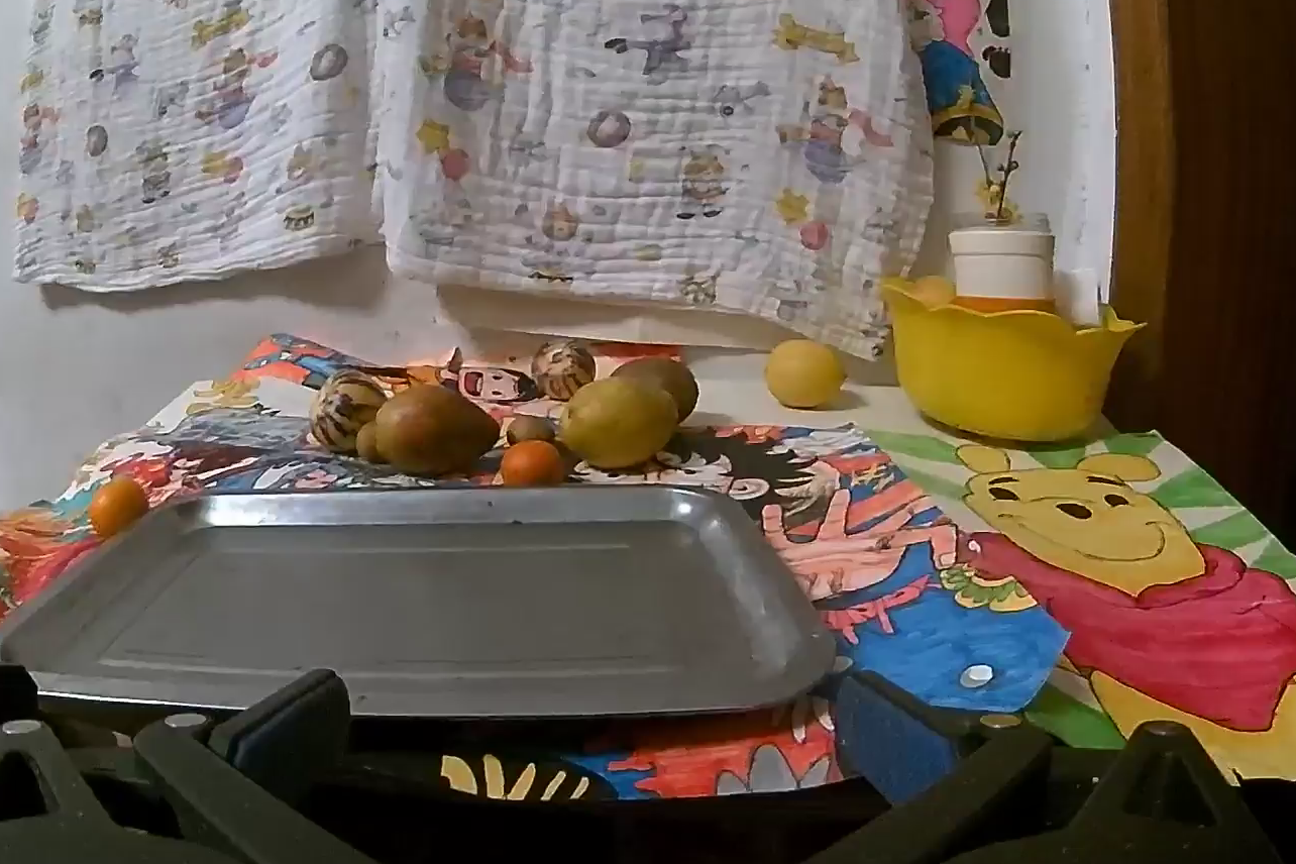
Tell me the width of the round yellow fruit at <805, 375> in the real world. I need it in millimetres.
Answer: 64 millimetres.
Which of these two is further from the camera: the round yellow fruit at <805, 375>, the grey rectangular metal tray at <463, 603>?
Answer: The round yellow fruit.
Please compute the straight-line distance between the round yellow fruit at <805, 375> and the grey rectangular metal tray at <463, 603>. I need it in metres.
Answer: 0.371 metres.
